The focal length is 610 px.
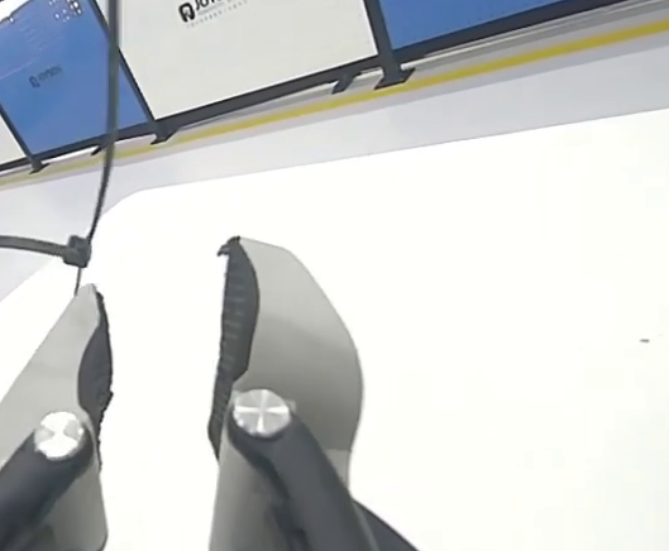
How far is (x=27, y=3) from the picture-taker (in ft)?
8.640

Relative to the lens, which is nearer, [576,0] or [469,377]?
[469,377]

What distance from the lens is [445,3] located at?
2.206m

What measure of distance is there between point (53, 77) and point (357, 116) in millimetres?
1800

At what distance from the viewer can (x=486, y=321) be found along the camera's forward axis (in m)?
0.327

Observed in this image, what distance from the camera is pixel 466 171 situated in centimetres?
46.2

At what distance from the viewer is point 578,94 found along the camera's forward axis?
1.826m

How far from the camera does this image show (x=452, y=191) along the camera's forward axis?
0.446 meters

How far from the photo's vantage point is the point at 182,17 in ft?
8.174

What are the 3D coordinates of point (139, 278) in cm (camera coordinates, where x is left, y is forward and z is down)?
(17.0, 48.7, 0.1)

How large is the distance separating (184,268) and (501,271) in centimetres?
24.4

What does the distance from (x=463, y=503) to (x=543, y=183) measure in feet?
0.781

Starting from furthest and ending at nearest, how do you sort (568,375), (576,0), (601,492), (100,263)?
(576,0) > (100,263) > (568,375) > (601,492)

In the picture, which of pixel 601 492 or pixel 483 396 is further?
pixel 483 396

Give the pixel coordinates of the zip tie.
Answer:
(77, 253)

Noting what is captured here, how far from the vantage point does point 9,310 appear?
51.7 cm

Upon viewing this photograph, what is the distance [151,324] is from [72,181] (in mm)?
2820

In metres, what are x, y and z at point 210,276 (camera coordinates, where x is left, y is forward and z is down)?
(0.098, 0.453, -0.001)
